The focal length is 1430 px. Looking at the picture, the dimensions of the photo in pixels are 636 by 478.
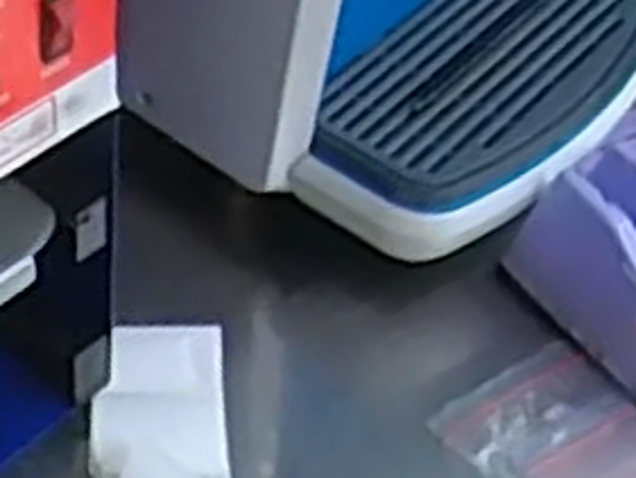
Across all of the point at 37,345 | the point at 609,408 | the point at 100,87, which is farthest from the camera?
the point at 609,408

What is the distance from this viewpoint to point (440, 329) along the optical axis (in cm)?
78.3

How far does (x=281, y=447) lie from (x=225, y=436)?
0.130 feet

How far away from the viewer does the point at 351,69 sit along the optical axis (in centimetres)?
77.1

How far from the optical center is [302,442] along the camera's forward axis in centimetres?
73.5

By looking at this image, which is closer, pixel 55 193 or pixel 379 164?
pixel 55 193

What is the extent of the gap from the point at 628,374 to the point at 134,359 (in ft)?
0.81

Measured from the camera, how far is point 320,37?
0.66 meters

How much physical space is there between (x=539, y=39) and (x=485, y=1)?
0.04m

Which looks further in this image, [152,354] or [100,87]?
[152,354]

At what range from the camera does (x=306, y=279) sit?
0.82 metres

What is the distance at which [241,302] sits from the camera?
804 mm

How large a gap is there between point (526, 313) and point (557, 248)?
0.141ft

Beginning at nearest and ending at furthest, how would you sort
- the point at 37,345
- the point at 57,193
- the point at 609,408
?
1. the point at 57,193
2. the point at 37,345
3. the point at 609,408

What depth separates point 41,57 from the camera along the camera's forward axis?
50.6cm

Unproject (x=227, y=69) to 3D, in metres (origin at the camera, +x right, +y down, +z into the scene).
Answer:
(-0.045, -0.085, 0.712)

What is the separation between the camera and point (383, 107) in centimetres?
75.3

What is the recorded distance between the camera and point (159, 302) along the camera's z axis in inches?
30.78

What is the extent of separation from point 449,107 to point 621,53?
10.7 centimetres

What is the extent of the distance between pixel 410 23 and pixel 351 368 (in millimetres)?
192

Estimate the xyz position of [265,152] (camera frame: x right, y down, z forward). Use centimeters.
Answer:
(-2.6, -4.4, 72.6)

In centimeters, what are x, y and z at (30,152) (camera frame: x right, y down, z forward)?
(-10.9, -3.2, 53.5)

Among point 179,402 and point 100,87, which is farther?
point 179,402
